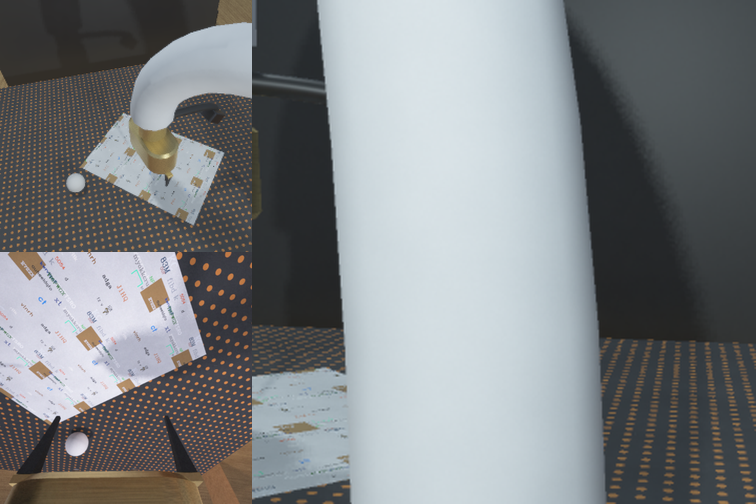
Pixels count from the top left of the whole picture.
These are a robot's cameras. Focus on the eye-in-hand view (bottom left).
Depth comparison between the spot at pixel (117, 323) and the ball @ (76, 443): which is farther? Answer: ball @ (76, 443)
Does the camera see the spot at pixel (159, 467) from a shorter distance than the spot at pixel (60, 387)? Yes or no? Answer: no
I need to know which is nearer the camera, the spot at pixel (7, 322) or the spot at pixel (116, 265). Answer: spot at pixel (116, 265)
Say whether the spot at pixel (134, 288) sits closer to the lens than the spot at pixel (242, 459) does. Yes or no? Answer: yes
